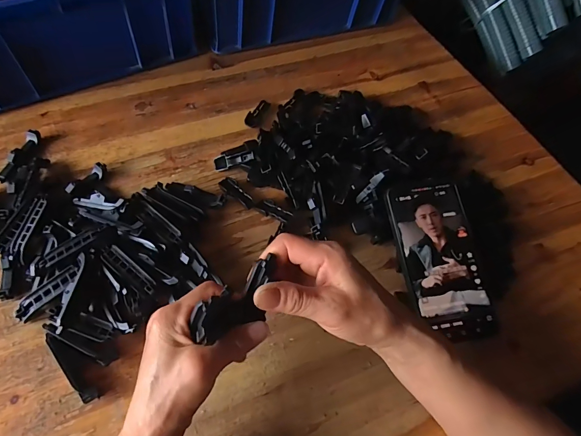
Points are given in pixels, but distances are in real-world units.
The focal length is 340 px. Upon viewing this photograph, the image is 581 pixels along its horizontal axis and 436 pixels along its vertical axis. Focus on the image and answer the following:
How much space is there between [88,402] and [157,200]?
0.661ft

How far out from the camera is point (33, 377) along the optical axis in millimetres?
278

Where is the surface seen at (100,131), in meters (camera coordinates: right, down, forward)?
(-0.250, -0.114, 0.418)

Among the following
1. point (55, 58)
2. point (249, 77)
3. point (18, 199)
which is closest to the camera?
point (18, 199)

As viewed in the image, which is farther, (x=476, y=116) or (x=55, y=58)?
(x=476, y=116)

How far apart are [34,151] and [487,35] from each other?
80.2 centimetres

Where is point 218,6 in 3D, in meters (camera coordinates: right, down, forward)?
(-0.100, -0.289, 0.455)

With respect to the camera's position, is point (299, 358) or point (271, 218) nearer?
point (299, 358)

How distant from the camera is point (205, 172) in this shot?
16.28 inches

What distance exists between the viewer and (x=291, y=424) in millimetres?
300

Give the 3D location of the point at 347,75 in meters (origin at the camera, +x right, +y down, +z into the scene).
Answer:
(0.085, -0.219, 0.536)

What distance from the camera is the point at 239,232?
382 millimetres

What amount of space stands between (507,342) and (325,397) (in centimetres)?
19.3

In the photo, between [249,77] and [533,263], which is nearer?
[533,263]

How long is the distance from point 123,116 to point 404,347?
42.2 cm

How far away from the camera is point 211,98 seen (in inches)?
18.60

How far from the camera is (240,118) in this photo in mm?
457

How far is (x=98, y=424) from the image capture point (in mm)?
272

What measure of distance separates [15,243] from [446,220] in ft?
1.468

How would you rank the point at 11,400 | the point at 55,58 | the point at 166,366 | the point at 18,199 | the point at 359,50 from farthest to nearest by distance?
the point at 359,50, the point at 55,58, the point at 18,199, the point at 11,400, the point at 166,366

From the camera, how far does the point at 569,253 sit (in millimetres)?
433

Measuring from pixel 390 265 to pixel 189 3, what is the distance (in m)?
0.425

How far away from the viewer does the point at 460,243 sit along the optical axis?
0.374 meters
